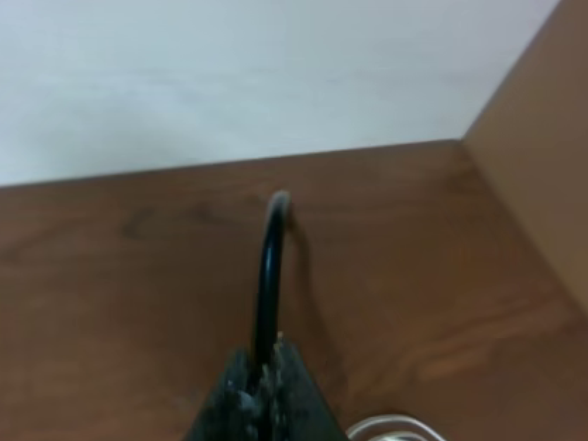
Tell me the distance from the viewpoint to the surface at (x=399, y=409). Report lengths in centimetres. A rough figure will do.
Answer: ~49 centimeters
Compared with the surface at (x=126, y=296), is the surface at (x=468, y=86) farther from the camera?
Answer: yes
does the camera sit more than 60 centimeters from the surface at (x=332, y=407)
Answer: no
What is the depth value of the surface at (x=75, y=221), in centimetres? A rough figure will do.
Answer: ~54 centimeters
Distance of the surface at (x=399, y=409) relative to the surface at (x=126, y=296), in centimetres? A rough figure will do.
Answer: ~32 centimeters
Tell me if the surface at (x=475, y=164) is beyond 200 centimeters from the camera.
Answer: no
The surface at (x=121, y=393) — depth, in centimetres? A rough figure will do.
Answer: ~43 centimeters
